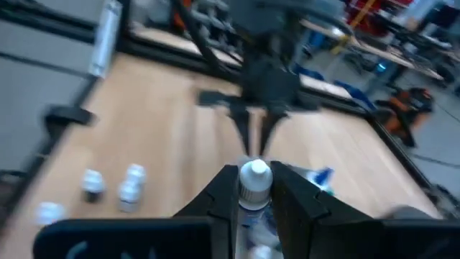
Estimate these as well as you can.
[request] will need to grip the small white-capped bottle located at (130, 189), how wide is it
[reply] About 2.2 cm.
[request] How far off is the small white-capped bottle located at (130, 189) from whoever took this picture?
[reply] About 25.5 cm.
